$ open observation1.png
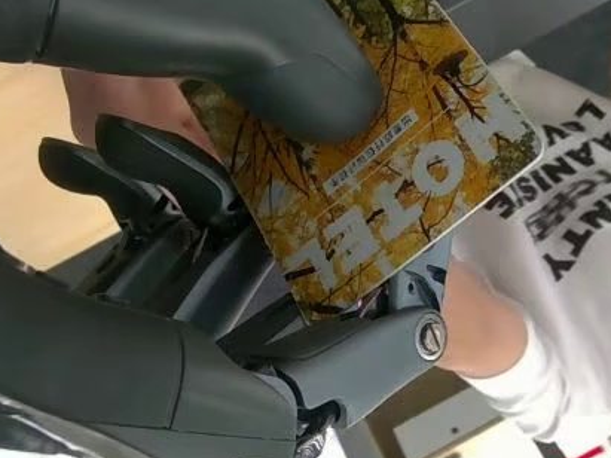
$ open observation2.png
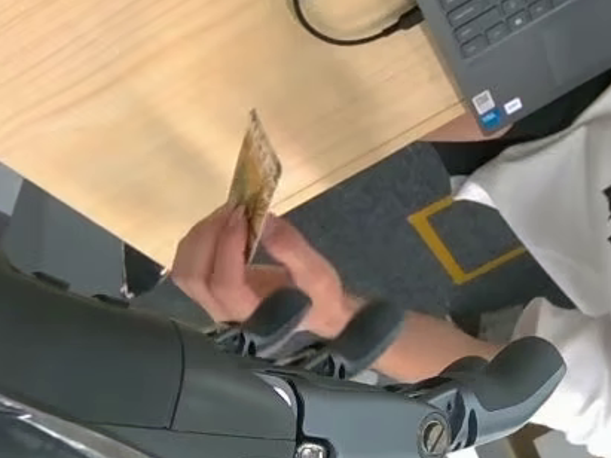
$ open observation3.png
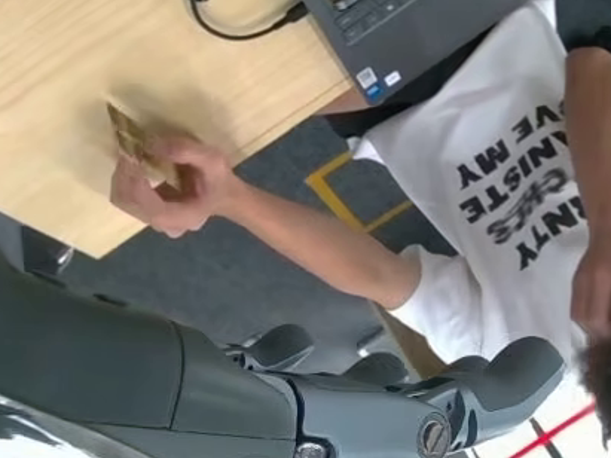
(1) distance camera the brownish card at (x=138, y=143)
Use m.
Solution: Depth: 0.552 m.
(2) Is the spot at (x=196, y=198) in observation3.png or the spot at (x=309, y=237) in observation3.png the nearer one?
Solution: The spot at (x=196, y=198) in observation3.png is closer.
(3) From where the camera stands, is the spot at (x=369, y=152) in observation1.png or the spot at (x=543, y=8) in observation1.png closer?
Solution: Closer: the spot at (x=369, y=152) in observation1.png
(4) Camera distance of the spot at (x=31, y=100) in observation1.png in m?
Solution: Its depth is about 0.508 m.
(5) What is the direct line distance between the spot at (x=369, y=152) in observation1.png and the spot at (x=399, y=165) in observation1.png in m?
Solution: Somewhere around 0.007 m.
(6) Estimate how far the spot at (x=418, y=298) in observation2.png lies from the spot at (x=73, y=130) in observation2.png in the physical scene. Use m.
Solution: Estimated: 2.085 m.
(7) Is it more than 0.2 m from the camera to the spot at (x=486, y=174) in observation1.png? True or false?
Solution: false
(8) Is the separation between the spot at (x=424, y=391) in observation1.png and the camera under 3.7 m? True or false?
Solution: true
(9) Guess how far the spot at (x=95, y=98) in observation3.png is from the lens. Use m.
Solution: Roughly 0.525 m from the viewpoint.
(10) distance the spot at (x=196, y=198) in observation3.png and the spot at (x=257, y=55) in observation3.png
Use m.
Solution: I get 0.137 m.
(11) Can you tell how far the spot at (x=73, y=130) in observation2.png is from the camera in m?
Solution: About 0.477 m.
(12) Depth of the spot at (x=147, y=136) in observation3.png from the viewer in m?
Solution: Maybe 0.573 m.
